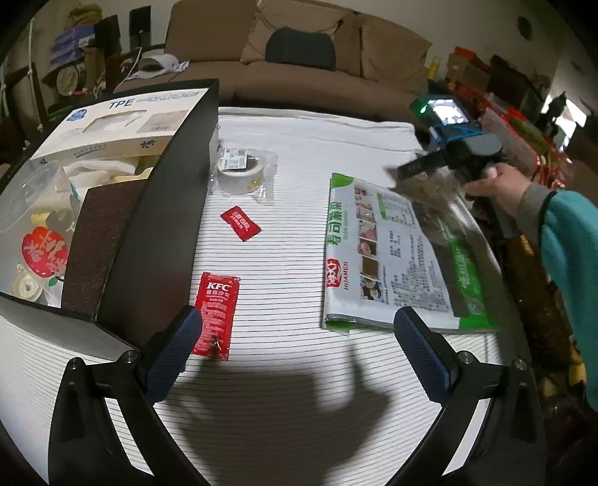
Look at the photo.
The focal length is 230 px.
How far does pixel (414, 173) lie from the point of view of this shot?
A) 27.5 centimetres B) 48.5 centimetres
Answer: A
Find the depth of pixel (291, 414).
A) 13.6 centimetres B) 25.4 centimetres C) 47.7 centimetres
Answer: A
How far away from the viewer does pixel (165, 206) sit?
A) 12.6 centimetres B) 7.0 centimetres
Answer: A
